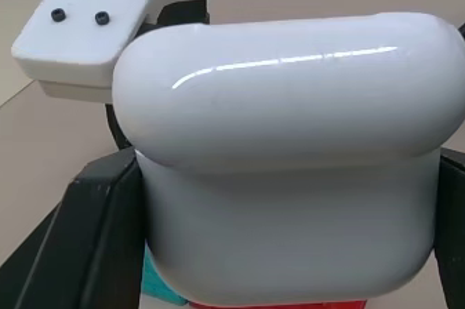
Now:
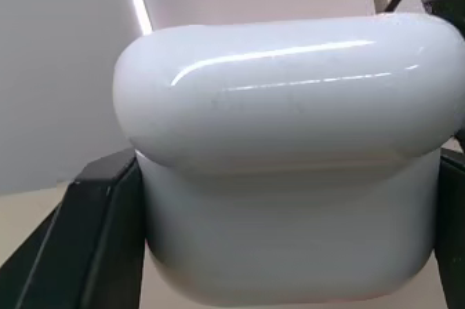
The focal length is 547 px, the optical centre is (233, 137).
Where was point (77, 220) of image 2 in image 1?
on the gripper
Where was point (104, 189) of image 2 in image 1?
on the gripper
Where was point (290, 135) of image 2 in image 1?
moved
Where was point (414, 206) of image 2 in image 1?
on the gripper
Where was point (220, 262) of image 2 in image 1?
moved
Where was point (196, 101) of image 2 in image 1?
moved
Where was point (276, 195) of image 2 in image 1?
moved
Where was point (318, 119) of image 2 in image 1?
moved
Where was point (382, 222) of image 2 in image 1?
moved
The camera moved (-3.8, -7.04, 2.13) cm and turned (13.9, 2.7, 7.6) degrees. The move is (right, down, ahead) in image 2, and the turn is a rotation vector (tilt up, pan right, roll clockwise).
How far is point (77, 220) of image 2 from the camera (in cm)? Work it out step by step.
In image 1: it moves with the camera, so can't triangulate
Estimated depth ≈ 7.4 cm
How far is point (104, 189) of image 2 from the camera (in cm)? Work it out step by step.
In image 1: it moves with the camera, so can't triangulate
Estimated depth ≈ 8.0 cm
